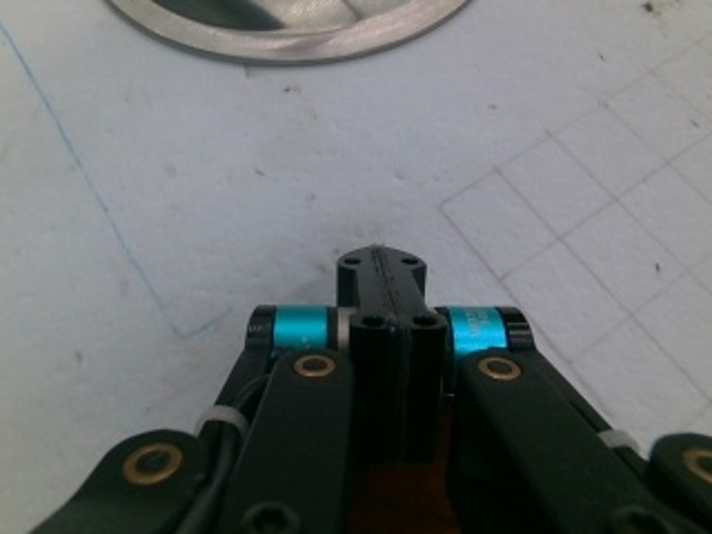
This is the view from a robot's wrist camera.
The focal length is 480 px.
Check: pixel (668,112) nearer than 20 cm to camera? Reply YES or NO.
YES.
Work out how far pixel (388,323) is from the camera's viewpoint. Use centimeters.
7.4 cm.
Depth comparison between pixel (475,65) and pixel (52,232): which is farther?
Pixel (475,65).
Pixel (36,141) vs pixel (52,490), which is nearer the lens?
Pixel (52,490).
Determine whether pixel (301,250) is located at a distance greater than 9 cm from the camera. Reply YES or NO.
YES.
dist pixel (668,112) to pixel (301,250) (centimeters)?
11.0 cm.
